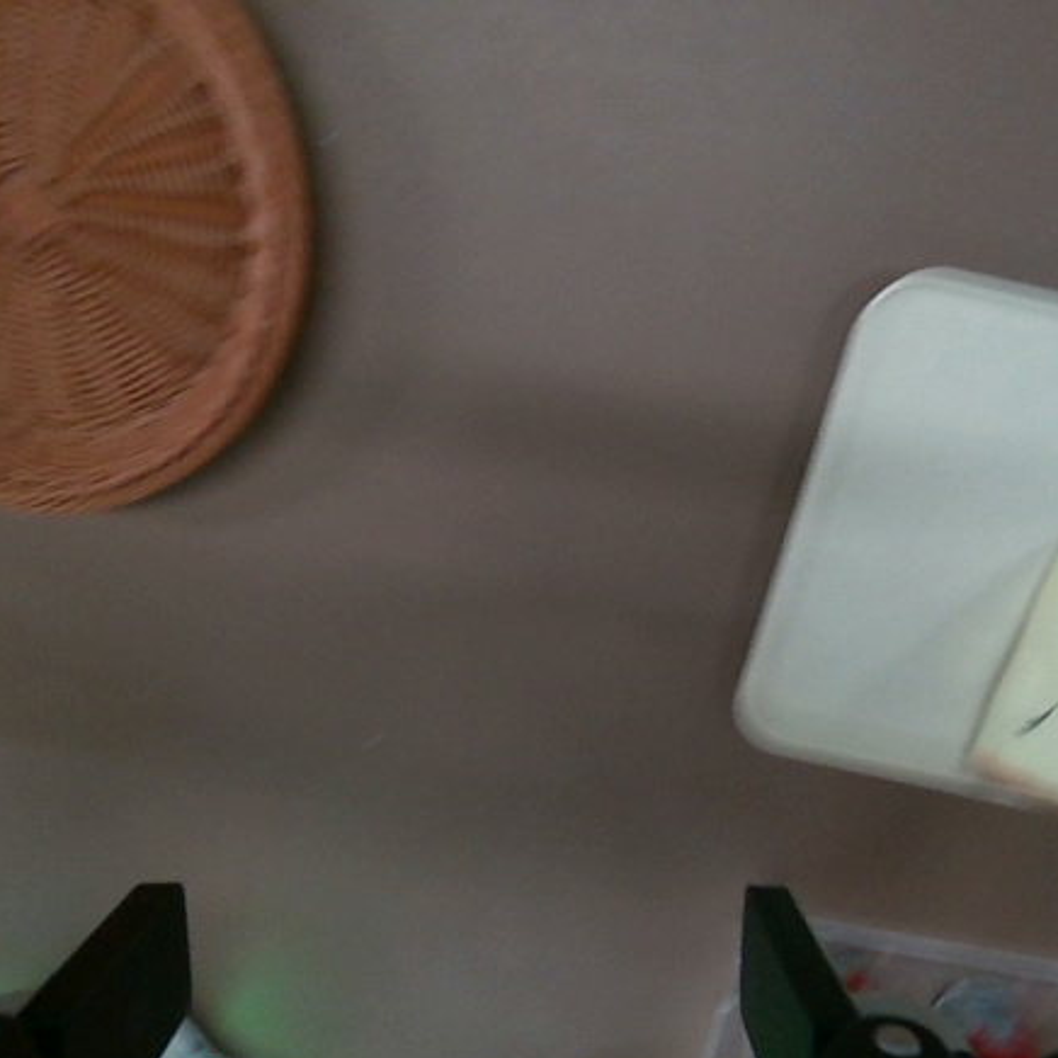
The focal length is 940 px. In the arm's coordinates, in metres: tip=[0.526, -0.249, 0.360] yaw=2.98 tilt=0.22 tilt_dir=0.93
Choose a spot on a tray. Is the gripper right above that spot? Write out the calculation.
Tray: pixel (971, 464)
Spot straight below the gripper: (585, 455)
Error right in the image ≈ 0.197 m
Error up in the image ≈ -0.001 m
Image right, in the arm's axes = (cos(yaw), sin(yaw)) = (cos(2.98), sin(2.98)) = (-0.987, 0.161)
Image up, in the arm's axes = (-sin(yaw), cos(yaw)) = (-0.161, -0.987)
Move = error right × image right + error up × image up = 0.197 × (-0.987, 0.161) + (-0.001) × (-0.161, -0.987) = (-0.194, 0.033) m
New position = tip + move = (0.526, -0.249) + (-0.194, 0.033) = (0.332, -0.216) m
Length of the move = √((-0.194)² + 0.033²) = 0.197 m
Lined up (within 0.02 m)? 0.197 ≥ 0.02, so no
